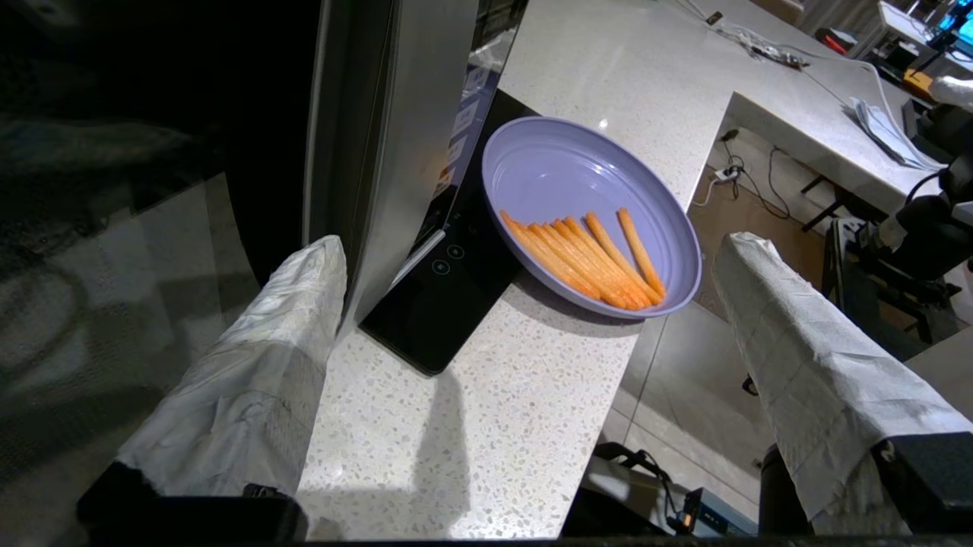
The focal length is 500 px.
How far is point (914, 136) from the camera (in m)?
0.850
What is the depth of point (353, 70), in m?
0.112
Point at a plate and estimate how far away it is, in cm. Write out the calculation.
Pixel: (559, 173)
Edge pixels: (487, 142), (690, 298)
Apparent span = √((690 - 487)² + (298 - 142)²) = 256 px
Actual span ≈ 19.1 cm
Distance = focal length × actual span / apparent span = 500 × 19.1 / 256 = 37.3 cm
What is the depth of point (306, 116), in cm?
12.1
